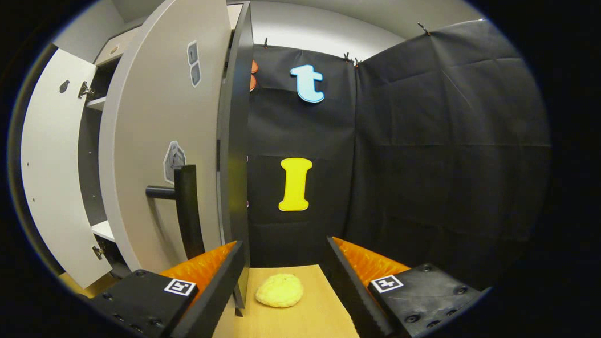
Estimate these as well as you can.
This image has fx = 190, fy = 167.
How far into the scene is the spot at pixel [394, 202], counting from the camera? 75.8 cm.
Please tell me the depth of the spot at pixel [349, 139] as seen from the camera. 101.3 cm.
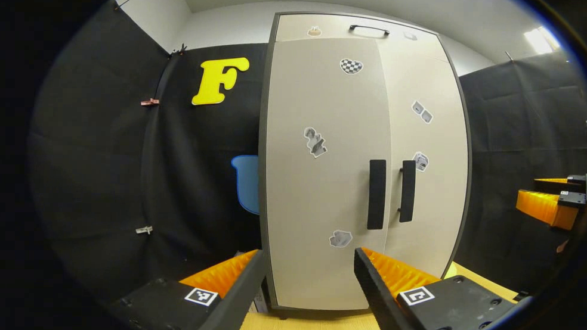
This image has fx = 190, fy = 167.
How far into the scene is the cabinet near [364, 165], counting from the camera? 34.9 cm.
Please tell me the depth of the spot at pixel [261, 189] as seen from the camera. 39.1 cm.
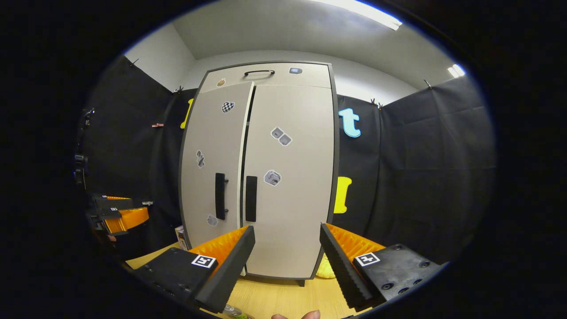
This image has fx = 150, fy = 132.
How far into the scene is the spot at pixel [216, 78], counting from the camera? 45.9 cm.
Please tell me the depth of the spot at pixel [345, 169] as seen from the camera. 99.0 cm.
